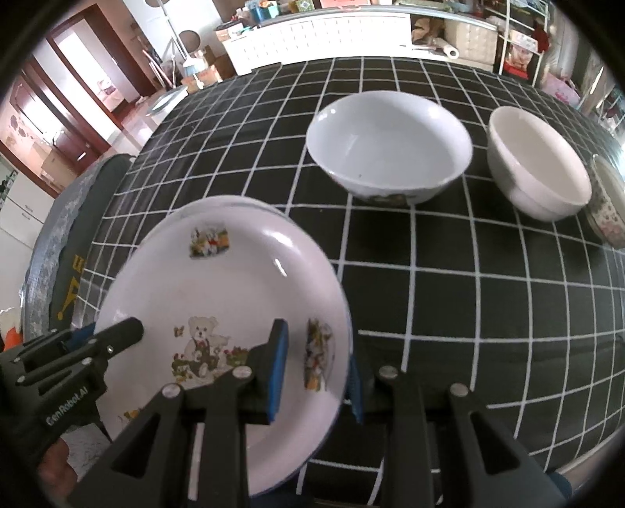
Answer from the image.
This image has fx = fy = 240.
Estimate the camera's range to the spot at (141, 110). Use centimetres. 193.8
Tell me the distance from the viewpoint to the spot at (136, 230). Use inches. 9.7
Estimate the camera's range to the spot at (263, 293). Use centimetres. 13.9
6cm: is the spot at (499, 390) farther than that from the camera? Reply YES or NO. YES.
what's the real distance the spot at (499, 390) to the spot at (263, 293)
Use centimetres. 17.6
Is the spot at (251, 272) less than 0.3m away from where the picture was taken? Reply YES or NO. YES.
